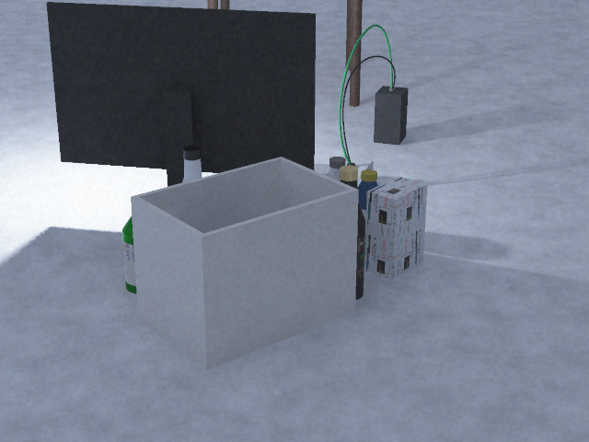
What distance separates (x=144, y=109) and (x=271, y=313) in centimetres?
58.3

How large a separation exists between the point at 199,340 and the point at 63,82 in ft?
2.31

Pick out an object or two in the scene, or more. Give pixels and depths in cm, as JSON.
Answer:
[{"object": "monitor", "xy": [182, 86], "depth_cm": 197.5}]

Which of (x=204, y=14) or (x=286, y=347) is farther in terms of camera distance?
(x=204, y=14)

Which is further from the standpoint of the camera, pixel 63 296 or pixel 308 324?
pixel 63 296

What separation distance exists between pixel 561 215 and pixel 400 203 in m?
0.49

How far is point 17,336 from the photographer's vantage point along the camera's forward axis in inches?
65.73

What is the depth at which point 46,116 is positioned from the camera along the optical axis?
108.25 inches

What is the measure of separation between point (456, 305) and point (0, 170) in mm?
1148

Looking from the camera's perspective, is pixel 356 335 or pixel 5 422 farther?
pixel 356 335

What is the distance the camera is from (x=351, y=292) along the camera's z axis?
5.664 ft

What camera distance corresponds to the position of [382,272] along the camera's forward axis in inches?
73.56

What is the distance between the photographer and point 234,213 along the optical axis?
1.77 metres

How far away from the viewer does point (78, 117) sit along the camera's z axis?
2.04 metres

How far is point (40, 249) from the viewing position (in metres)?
1.98

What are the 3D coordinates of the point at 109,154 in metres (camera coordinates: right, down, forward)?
(-0.365, -0.132, 2.060)

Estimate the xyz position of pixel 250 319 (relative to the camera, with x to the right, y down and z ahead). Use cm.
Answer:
(-6.7, 15.2, 160.1)

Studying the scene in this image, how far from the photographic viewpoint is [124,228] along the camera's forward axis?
5.844ft
